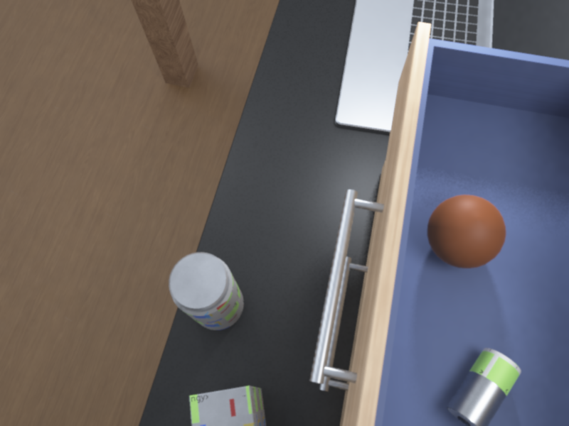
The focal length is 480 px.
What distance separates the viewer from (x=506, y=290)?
44.8cm

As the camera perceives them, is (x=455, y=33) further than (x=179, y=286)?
Yes

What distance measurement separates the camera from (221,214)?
0.719 metres

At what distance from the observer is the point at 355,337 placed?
628mm

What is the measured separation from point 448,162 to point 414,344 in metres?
0.191

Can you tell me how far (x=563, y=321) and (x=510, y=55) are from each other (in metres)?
0.252

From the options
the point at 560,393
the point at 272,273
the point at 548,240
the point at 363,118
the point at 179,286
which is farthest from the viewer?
the point at 363,118

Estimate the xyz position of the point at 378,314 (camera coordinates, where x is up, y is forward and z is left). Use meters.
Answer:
(-0.075, 0.351, -0.069)

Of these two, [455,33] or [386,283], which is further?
[455,33]

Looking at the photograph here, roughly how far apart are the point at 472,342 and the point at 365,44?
0.554 metres

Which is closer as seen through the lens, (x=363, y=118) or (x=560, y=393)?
(x=560, y=393)

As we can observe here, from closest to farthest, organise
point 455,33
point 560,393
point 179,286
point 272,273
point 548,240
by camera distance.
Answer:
1. point 560,393
2. point 548,240
3. point 179,286
4. point 272,273
5. point 455,33

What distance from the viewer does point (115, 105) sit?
1.758 m

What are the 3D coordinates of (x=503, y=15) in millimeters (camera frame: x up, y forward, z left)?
(317, 771, -353)

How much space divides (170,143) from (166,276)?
0.480 meters

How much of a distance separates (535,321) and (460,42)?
540 millimetres

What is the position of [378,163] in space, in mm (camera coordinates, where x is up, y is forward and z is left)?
(77, 744, -146)

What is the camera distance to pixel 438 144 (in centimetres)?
50.4

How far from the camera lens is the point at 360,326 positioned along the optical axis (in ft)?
1.378

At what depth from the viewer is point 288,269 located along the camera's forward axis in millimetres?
687

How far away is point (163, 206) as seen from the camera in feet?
5.285

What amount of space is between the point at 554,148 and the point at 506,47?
309mm

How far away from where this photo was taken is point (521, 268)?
1.493 feet
